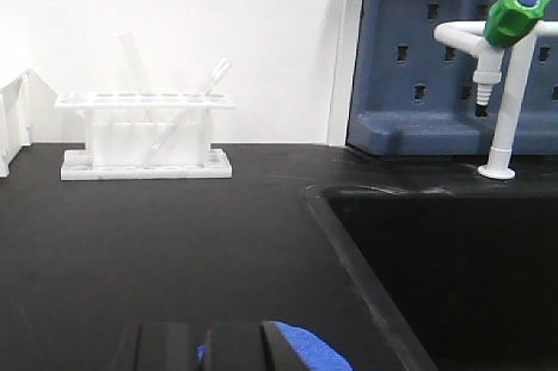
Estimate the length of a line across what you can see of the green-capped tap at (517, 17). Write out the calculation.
Real size ≈ 4.5 cm
Endpoints: (498, 1), (532, 29)
Size in the image = √((532 − 498)² + (29 − 1)²) = 44 px
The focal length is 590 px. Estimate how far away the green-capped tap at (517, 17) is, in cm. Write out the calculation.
Depth = focal length × real size / size in the image = 590 × 4.5 / 44 = 60.3 cm
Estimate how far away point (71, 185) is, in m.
0.732
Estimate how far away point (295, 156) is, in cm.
86.2
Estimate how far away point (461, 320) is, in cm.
80.2
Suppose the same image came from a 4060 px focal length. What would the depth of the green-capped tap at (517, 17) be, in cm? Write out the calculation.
Depth = focal length × real size / size in the image = 4060 × 4.5 / 44 = 415.2 cm
